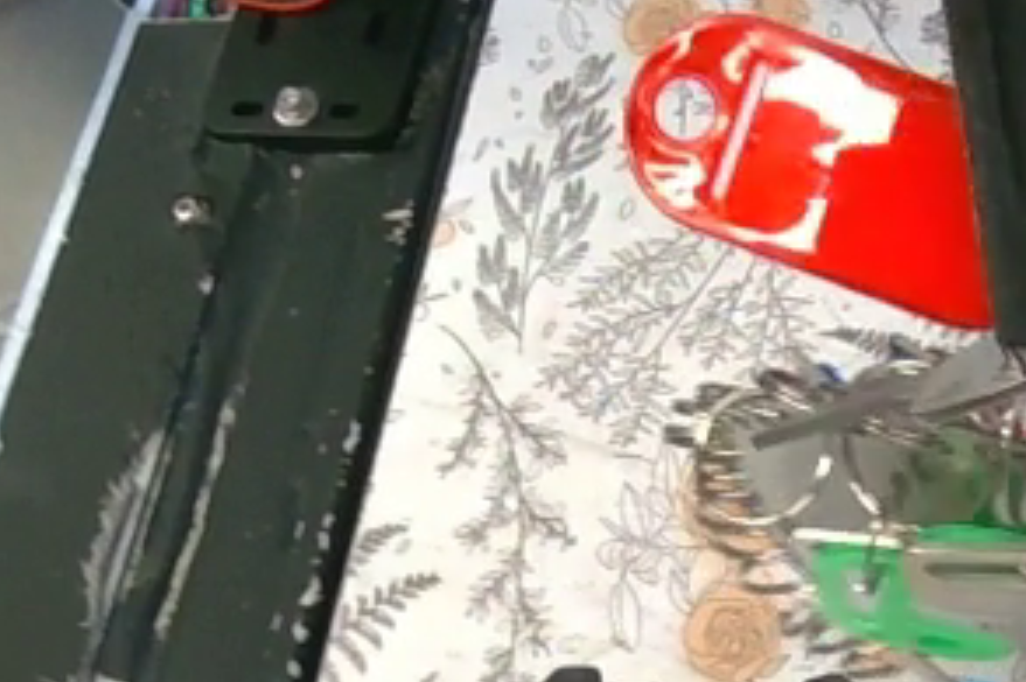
the numbered fob seen at 782,145 measured width: 22 mm
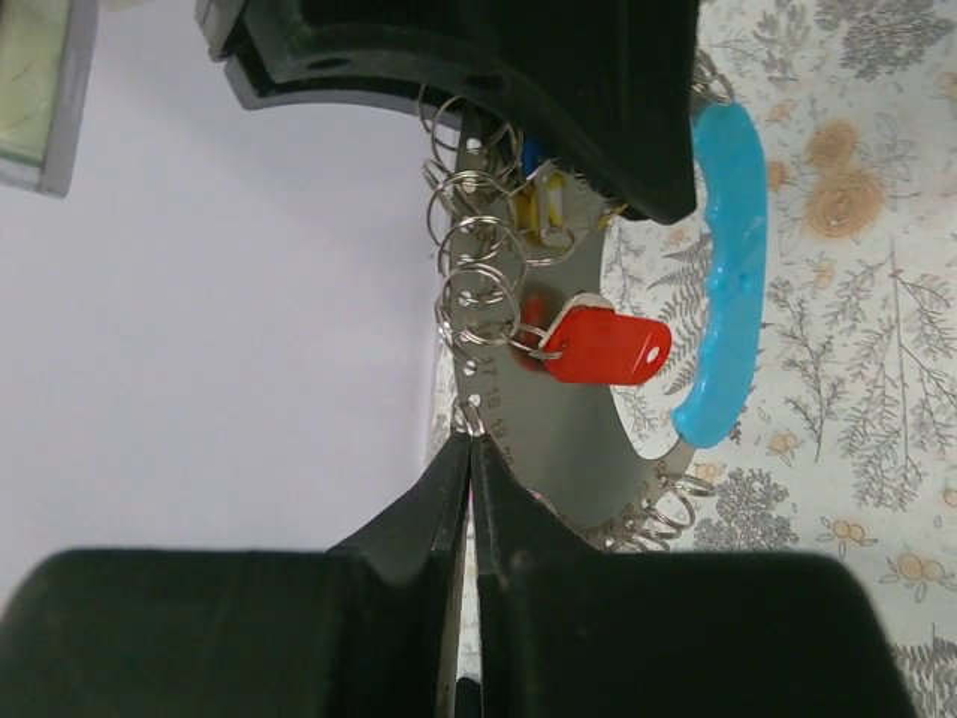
the red key seen at 609,347 measured width: 22 mm
